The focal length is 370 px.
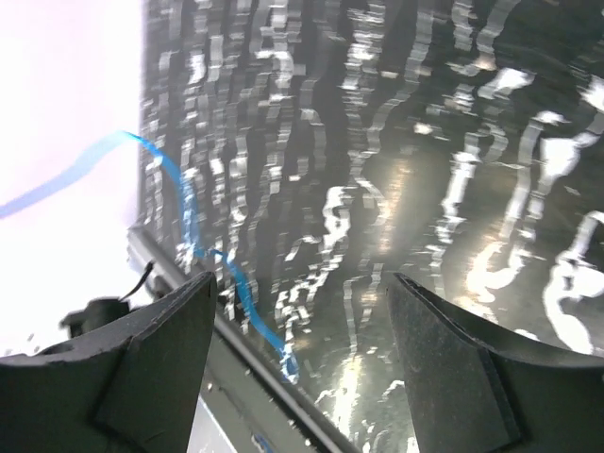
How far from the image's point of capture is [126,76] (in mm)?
695

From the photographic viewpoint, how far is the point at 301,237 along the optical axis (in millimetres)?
340

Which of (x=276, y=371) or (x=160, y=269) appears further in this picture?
(x=160, y=269)

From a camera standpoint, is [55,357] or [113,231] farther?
[113,231]

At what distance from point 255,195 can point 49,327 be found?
1.095ft

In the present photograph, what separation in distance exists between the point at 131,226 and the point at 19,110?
0.278 m

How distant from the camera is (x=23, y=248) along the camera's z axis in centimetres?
69.4

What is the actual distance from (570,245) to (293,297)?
233mm

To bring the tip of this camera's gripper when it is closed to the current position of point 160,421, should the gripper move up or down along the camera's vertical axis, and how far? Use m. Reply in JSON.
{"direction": "down", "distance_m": 0.028}

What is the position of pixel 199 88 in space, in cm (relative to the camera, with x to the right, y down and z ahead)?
(-13.9, -18.6, 48.0)

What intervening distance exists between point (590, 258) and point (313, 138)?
0.213 meters

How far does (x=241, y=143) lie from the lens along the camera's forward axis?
1.345 feet

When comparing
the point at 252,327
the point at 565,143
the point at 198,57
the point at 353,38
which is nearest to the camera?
the point at 565,143

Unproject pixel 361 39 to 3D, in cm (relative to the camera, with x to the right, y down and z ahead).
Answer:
(4.1, -14.0, 26.9)

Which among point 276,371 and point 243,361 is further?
point 243,361

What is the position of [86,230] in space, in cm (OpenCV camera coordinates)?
(-44.9, 0.0, 75.0)

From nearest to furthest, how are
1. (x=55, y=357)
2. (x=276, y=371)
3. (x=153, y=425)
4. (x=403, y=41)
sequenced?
(x=55, y=357) → (x=153, y=425) → (x=403, y=41) → (x=276, y=371)

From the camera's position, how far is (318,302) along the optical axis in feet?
1.078

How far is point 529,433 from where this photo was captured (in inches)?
2.37

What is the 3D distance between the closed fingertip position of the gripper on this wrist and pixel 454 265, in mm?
121

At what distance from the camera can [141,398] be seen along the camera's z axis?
0.264 feet

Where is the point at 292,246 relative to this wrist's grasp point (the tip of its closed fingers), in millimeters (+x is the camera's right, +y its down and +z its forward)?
(-11, -4, 203)

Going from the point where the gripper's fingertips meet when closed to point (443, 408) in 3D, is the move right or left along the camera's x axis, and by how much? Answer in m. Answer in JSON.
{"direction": "right", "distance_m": 0.036}

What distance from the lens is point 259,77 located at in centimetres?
37.4

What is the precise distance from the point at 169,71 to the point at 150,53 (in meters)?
0.095

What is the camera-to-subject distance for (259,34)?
36.9 cm

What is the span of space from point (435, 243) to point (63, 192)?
28.44 inches
